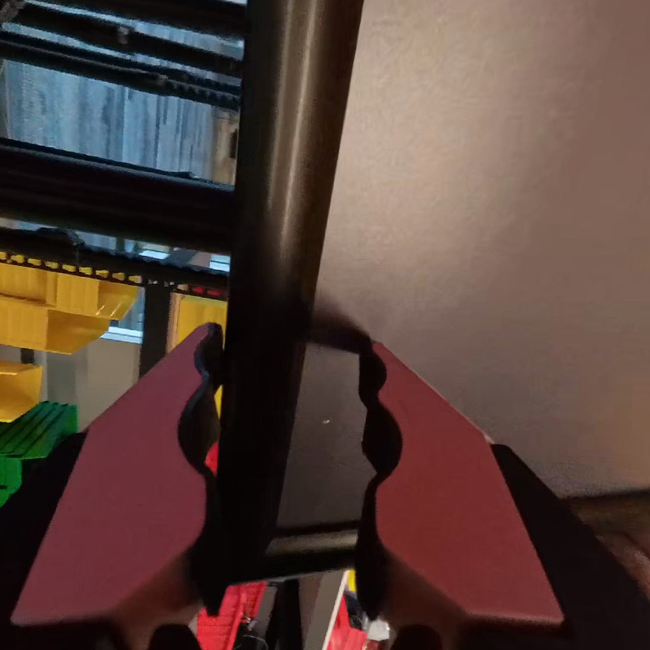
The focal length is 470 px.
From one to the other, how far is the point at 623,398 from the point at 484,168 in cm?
13.7

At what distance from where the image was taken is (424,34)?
0.128 metres

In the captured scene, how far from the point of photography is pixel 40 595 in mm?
59

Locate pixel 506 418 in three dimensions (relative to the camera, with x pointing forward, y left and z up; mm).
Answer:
(198, -75, -40)

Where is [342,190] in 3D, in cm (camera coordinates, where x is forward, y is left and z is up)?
(13.3, -0.4, 3.4)

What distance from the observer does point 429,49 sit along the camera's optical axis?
0.130m

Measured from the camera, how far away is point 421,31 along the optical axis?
128mm

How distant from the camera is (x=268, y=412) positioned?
0.468 ft

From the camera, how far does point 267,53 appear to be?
4.58 inches

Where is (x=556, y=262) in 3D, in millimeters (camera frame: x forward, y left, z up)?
(176, -81, 20)

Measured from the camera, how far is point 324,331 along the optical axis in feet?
0.471

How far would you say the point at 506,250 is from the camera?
166 millimetres

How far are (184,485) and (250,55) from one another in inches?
3.89

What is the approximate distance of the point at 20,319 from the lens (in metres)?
0.998
